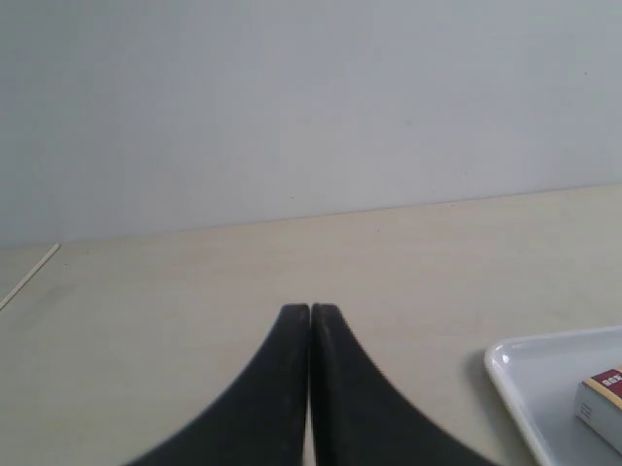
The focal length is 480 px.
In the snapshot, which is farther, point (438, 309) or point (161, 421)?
point (438, 309)

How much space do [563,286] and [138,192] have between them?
0.559 m

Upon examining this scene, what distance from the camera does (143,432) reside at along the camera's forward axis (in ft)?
1.240

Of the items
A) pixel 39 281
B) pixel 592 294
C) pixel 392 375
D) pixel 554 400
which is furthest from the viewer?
pixel 39 281

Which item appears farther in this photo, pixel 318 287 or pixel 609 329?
pixel 318 287

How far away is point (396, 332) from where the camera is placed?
45.1 centimetres

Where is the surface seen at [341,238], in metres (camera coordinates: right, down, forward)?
(0.044, 0.036, 0.646)

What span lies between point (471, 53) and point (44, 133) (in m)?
0.582

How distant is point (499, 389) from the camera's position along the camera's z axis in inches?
14.43

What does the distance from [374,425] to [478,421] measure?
1.073ft

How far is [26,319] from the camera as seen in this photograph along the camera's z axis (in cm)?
54.8

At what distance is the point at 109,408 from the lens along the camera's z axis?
1.335ft

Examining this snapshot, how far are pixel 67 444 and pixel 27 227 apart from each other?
44.6cm

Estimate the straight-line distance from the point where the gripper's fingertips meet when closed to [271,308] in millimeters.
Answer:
402

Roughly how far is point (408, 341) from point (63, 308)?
39.8 centimetres

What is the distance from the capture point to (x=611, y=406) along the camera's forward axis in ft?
1.000

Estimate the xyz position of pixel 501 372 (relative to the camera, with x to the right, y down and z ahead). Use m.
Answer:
(0.153, 0.128, 0.384)

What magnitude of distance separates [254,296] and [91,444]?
0.212m

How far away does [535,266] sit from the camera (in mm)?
526

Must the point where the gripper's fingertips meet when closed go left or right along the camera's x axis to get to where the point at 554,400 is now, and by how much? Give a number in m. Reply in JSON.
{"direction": "right", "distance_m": 0.180}

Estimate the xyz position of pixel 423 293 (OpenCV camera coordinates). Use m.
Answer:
(0.120, 0.087, 0.504)

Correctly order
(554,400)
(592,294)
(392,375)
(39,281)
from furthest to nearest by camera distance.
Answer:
1. (39,281)
2. (592,294)
3. (392,375)
4. (554,400)

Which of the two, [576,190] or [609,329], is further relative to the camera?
[576,190]

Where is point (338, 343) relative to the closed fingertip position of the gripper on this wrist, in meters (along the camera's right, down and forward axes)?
(0.004, -0.006, -0.025)

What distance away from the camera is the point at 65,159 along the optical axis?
67.6 cm

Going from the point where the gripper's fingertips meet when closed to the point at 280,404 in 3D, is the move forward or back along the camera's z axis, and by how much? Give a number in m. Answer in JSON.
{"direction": "back", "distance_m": 0.046}

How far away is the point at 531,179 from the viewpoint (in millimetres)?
708
